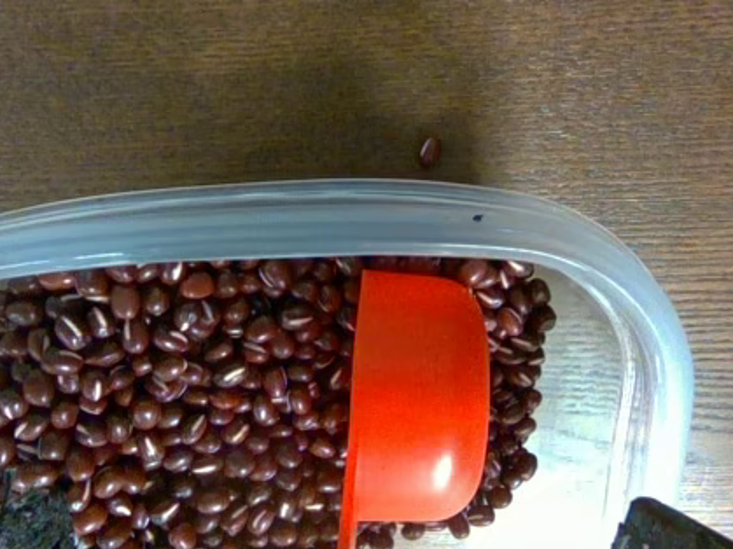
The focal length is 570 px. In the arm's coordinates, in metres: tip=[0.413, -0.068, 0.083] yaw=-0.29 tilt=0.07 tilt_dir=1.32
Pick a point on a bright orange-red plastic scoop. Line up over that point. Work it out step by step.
Bright orange-red plastic scoop: at (420, 343)
Where the gripper would land: (351, 457)
Gap right in the image ≈ 0.014 m
Gap up in the image ≈ 0.021 m
Image right, in the arm's axes = (cos(yaw), sin(yaw)) = (cos(-0.29), sin(-0.29)) = (0.958, -0.286)
Image up, in the arm's axes = (-sin(yaw), cos(yaw)) = (0.286, 0.958)
Move = gap right · image right + gap up · image up = 0.014 · (0.958, -0.286) + 0.021 · (0.286, 0.958) = (0.019, 0.016) m
Goal = tip + move = (0.413, -0.068) + (0.019, 0.016) = (0.432, -0.052) m
Distance to move = √(0.019² + 0.016²) = 0.025 m
Lined up already (within 0.02 m)? 0.025 ≥ 0.02, so no
